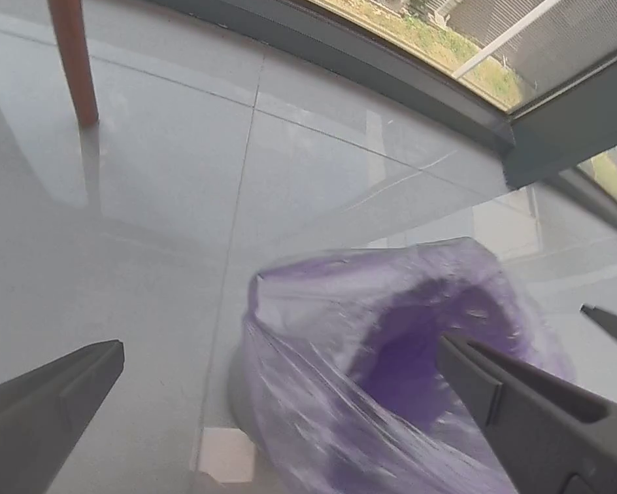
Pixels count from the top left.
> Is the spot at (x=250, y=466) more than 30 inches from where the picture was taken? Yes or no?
No
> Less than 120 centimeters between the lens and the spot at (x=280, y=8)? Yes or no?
Yes
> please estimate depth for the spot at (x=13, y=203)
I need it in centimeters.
29.3 centimeters
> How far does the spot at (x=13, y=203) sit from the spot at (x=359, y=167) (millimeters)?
492 millimeters
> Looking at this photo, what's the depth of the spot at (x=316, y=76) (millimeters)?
539 millimeters
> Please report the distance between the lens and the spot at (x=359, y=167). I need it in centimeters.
54.6 centimeters
